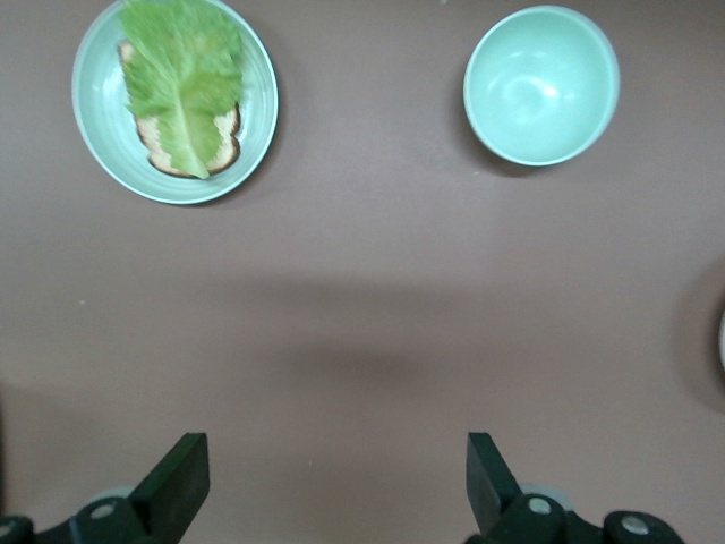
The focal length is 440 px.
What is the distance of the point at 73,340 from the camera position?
48.6 centimetres

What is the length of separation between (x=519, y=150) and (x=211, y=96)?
0.996 ft

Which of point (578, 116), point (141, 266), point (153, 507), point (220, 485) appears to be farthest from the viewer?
point (220, 485)

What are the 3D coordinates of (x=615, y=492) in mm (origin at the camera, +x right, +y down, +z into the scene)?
(284, 245, 495)

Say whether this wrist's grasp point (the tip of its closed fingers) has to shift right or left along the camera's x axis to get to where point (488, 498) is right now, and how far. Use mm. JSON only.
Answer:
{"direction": "right", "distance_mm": 44}

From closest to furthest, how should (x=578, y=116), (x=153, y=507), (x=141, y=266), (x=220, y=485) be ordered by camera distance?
1. (x=153, y=507)
2. (x=578, y=116)
3. (x=141, y=266)
4. (x=220, y=485)

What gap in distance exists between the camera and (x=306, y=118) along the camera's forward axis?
44.7 centimetres

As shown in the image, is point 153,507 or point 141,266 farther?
point 141,266

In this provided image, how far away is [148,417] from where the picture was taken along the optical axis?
19.54 inches

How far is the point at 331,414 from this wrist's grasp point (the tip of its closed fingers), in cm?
33.8

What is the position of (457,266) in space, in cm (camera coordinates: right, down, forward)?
(9.6, -1.1, 46.3)

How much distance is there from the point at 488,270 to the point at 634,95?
22.6 cm

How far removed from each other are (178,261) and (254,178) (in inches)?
4.79

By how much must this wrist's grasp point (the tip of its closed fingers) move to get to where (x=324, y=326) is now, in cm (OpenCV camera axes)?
(-3.4, -0.8, 31.1)

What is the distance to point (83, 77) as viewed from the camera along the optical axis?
16.86 inches

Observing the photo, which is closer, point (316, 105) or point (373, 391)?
point (316, 105)

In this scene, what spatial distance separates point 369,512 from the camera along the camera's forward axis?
0.505 m

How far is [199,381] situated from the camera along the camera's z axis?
19.23 inches

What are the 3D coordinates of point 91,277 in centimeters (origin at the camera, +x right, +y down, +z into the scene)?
(-30.0, 0.0, 47.5)

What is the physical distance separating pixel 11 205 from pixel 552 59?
1.884 feet

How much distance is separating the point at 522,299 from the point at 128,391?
44.9 centimetres

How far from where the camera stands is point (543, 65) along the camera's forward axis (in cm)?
41.9

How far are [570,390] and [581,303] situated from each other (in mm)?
98

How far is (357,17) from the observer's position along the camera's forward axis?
0.433 metres

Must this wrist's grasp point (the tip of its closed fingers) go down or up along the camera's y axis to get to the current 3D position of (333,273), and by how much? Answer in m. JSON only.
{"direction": "up", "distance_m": 0.066}

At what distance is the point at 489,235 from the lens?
0.458 m

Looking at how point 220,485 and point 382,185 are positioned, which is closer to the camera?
point 382,185
